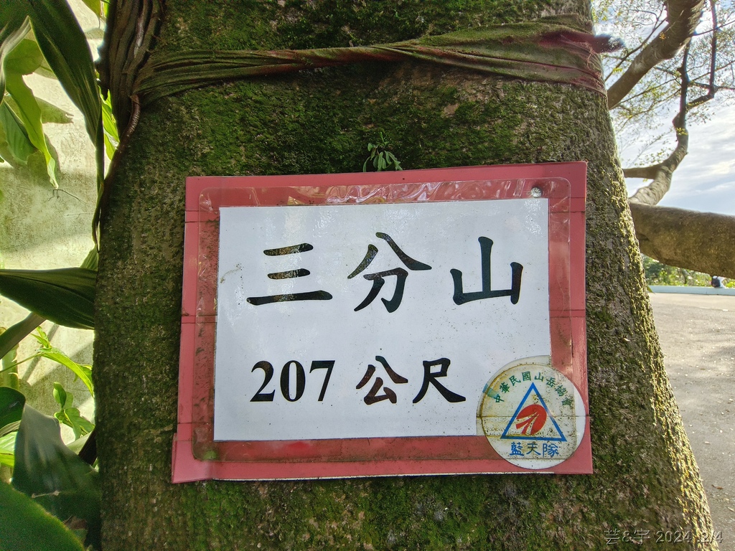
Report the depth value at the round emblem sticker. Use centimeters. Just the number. 38.2
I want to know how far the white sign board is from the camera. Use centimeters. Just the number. 39.0
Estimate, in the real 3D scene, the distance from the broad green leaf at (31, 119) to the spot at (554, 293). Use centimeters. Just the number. 70.1
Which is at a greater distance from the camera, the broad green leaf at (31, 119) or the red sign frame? broad green leaf
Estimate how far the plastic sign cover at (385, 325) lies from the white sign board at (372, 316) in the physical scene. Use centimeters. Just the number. 1.1
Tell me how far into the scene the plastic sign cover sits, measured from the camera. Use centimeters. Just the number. 38.8
